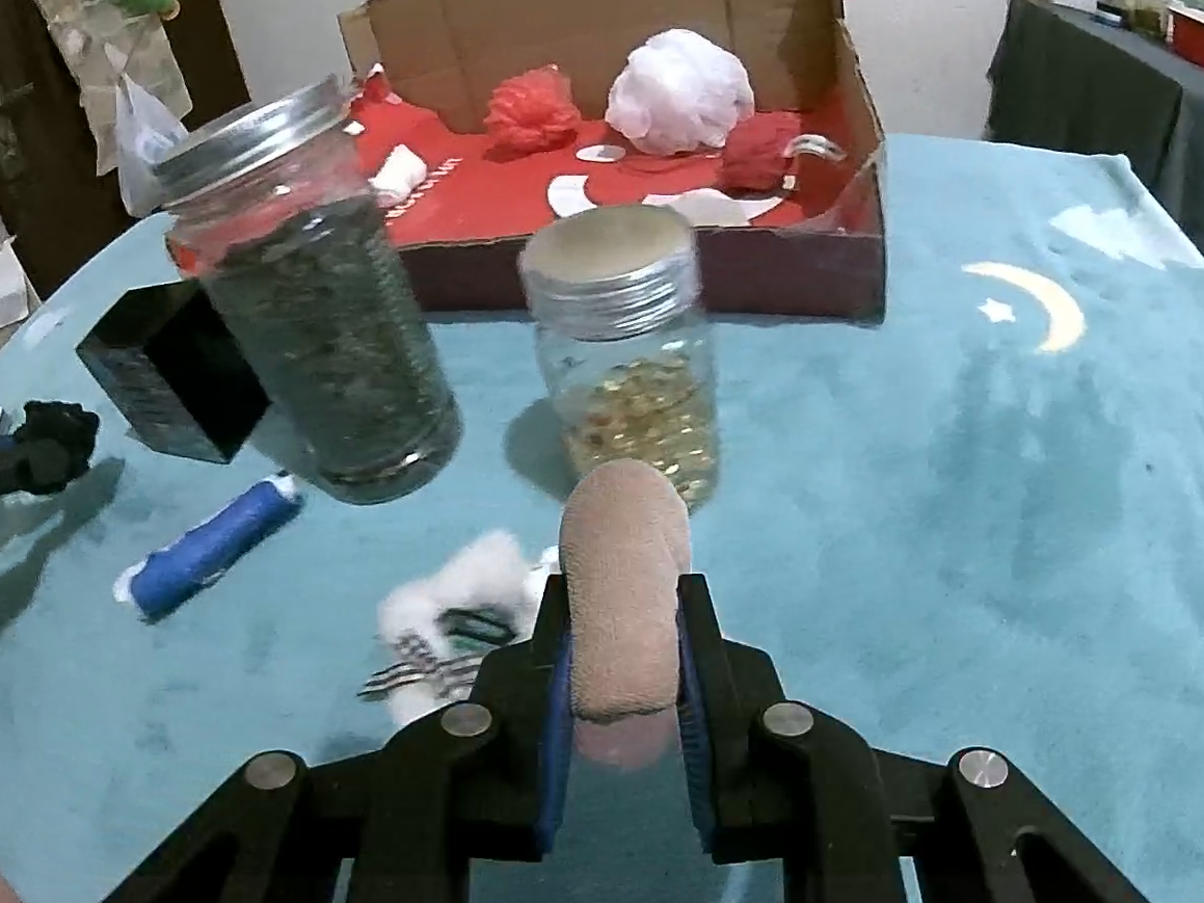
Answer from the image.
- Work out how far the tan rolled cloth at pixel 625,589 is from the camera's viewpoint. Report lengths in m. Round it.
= 0.10
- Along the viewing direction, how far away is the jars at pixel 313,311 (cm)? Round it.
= 15
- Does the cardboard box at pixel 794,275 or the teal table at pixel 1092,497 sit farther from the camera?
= cardboard box
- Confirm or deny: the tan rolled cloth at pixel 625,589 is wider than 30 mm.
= no
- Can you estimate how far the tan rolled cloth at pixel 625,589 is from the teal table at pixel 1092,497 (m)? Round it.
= 0.15
